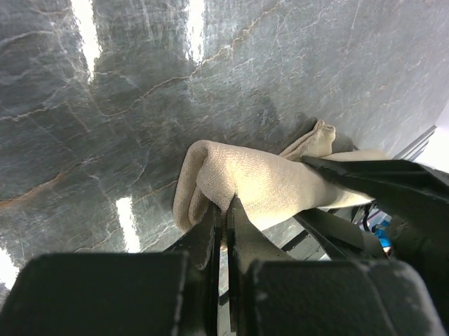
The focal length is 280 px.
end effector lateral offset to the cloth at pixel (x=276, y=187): 3.1 cm right
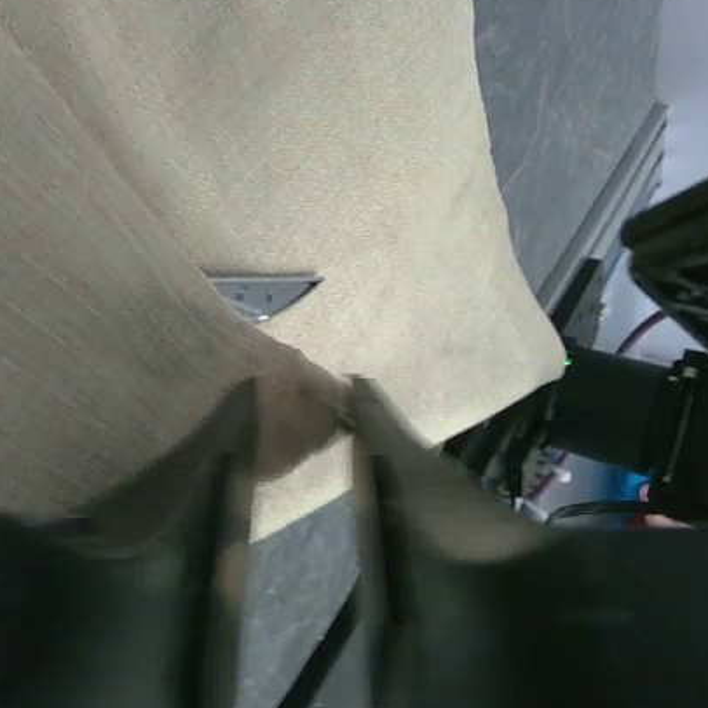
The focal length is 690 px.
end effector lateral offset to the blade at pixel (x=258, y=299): 1.1 cm left
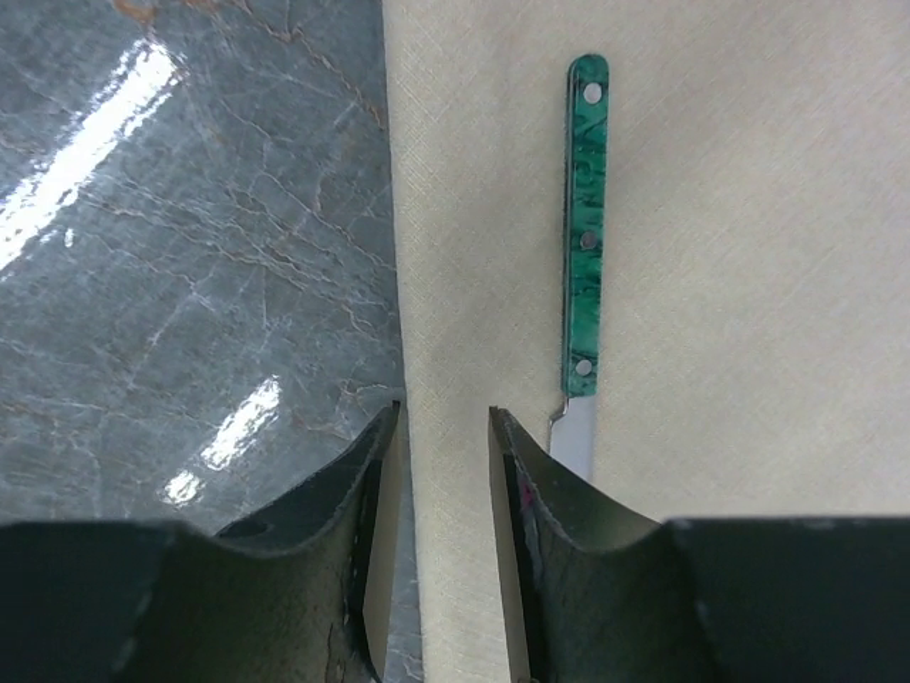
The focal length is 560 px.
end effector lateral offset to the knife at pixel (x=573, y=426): 5.0 cm right
